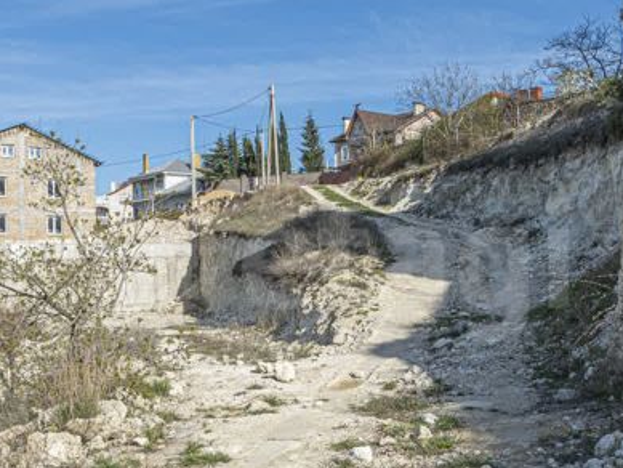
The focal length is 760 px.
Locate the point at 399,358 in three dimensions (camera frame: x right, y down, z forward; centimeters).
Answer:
(194, 269, 1620)

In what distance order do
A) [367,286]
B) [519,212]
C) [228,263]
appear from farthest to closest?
[228,263] → [519,212] → [367,286]

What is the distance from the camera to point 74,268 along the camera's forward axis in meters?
12.5

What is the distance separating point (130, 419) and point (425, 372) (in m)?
5.68

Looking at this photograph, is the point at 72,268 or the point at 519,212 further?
the point at 519,212

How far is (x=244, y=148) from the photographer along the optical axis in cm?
7489

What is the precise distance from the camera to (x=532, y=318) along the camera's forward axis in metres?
16.7

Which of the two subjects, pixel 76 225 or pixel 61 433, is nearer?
pixel 61 433

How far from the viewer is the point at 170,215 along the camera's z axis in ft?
145

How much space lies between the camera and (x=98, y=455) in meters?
9.35

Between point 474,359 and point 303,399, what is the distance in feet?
12.6

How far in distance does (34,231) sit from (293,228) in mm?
35826

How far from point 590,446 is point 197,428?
5.47m

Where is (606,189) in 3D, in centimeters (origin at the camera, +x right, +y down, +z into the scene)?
(872, -129, 2160)

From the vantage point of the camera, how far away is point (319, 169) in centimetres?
7298

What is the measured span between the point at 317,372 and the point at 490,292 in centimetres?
666

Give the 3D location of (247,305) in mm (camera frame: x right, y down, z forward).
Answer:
(-2327, 2772, 29565)

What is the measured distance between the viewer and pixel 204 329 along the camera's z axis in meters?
28.3

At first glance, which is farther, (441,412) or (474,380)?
(474,380)

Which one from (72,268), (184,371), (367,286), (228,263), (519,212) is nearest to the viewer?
(72,268)

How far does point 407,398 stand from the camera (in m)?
12.2

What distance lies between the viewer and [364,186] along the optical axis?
41.7 m

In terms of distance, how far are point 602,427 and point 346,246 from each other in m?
17.4
